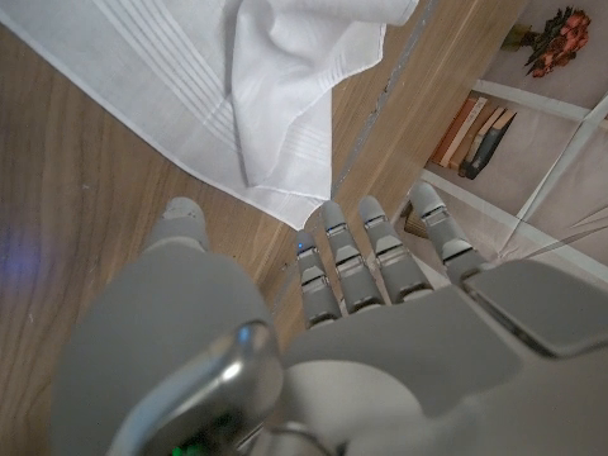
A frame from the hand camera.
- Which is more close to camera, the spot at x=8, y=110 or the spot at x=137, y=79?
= spot at x=8, y=110
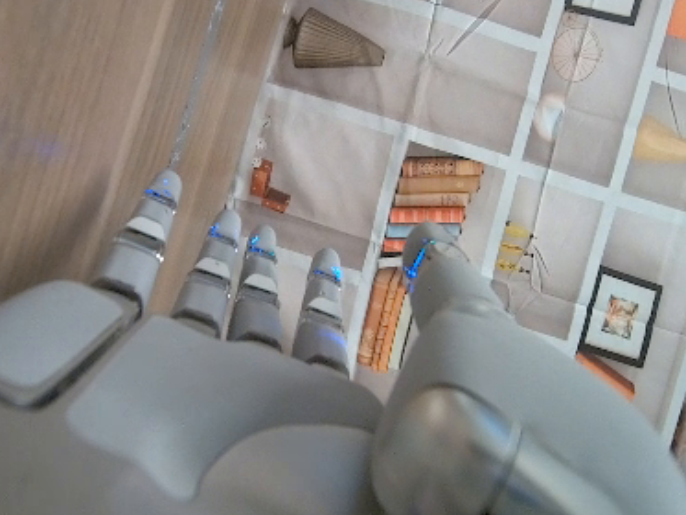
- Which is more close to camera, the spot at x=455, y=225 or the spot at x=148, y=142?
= spot at x=148, y=142
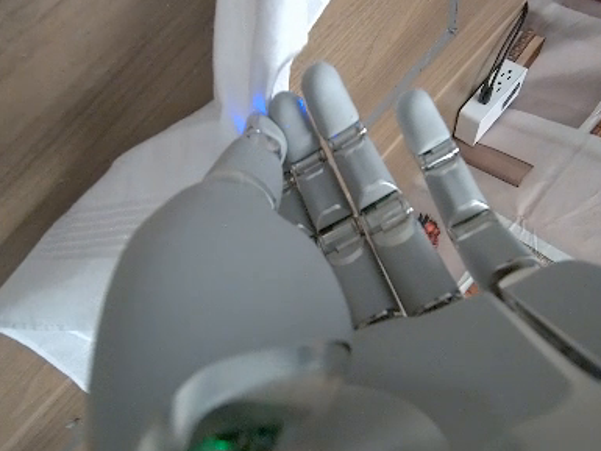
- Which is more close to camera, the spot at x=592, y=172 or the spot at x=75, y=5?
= spot at x=75, y=5
